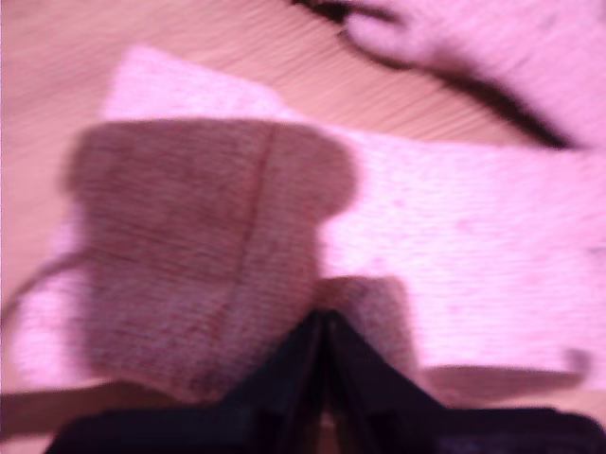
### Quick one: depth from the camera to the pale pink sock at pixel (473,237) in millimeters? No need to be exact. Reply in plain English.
Somewhere near 138 mm.

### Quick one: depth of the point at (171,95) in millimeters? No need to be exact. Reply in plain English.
Somewhere near 133 mm.

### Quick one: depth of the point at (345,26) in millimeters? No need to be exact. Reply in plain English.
Somewhere near 151 mm.

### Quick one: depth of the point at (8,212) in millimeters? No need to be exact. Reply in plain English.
Somewhere near 130 mm.

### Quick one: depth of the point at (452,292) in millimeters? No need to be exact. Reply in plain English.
Somewhere near 131 mm.

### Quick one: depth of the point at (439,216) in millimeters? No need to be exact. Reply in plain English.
Somewhere near 137 mm.

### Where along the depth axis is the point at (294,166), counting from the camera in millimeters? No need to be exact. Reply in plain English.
Roughly 134 mm.

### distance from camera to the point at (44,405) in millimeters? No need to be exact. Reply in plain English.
Maybe 125 mm.

